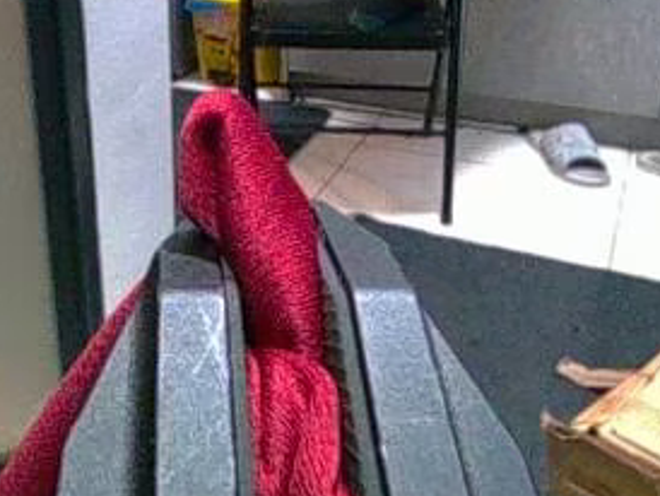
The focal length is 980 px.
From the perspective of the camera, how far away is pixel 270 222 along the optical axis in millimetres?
94

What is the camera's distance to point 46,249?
116.7 cm

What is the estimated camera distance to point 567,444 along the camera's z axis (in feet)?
3.835

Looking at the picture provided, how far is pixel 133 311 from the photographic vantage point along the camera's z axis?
8.9 cm

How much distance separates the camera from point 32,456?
9.4 centimetres

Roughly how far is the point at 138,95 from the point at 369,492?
119.8 cm

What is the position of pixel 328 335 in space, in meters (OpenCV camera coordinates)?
(0.000, 0.008, 0.090)

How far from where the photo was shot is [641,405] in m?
1.187

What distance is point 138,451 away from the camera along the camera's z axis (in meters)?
0.076

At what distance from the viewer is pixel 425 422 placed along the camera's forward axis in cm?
8.1

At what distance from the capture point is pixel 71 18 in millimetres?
1045

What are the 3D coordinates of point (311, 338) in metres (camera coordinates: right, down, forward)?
(-0.002, 0.008, 0.091)

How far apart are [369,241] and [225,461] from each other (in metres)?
0.032

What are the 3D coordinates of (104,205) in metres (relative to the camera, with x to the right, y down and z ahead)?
(-0.282, -0.050, 1.211)
